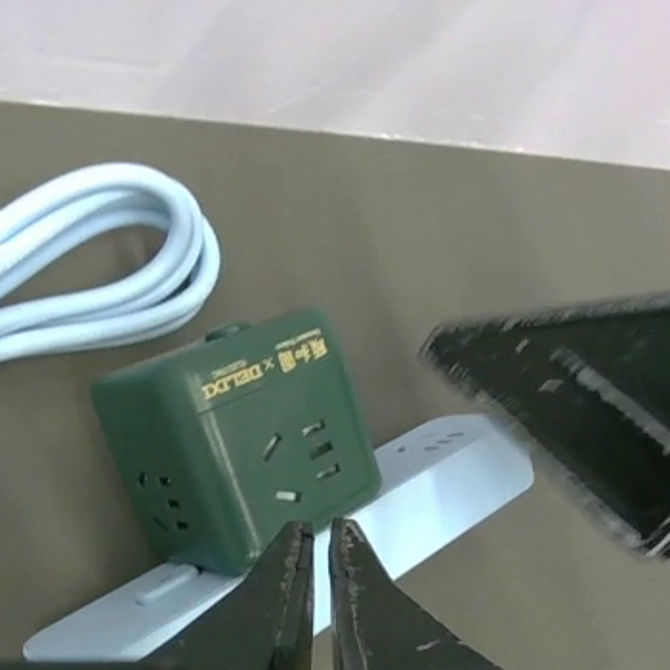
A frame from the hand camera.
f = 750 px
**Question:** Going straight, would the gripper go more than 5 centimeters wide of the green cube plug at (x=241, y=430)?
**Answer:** nope

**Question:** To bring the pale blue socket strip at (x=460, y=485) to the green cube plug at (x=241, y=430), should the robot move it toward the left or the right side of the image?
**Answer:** left

